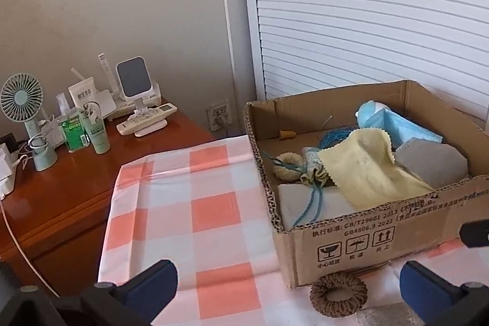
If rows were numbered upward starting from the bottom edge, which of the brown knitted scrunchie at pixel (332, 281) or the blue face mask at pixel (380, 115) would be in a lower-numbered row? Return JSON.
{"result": "the brown knitted scrunchie"}

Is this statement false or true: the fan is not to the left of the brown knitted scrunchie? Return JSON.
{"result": "false"}

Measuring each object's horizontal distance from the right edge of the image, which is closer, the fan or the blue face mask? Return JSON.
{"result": "the blue face mask"}

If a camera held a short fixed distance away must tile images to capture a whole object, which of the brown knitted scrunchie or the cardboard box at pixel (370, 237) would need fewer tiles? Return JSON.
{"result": "the brown knitted scrunchie"}

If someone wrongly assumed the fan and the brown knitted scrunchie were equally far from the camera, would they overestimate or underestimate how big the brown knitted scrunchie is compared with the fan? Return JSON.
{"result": "overestimate"}

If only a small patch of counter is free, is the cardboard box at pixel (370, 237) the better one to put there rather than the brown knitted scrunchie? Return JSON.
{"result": "no"}

